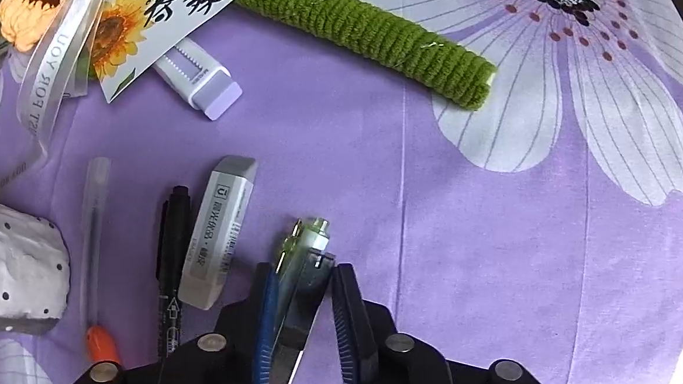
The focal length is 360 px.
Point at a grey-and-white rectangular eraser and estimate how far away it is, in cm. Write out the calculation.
Location: (219, 232)
Endpoints: (194, 307), (238, 156)
Size in pixels = √((238 - 194)² + (307 - 156)²) = 157 px
Actual size ≈ 6.6 cm
Distance from the camera = focal length × actual size / size in pixels = 360 × 6.6 / 157 = 15.1 cm
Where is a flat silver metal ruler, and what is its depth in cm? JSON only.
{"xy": [282, 355], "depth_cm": 11.7}
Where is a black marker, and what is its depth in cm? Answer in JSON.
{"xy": [171, 249], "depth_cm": 14.4}
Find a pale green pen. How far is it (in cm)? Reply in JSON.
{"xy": [309, 235], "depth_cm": 13.1}
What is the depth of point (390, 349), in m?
0.077
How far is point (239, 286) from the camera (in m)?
0.140
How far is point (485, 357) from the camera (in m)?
0.109
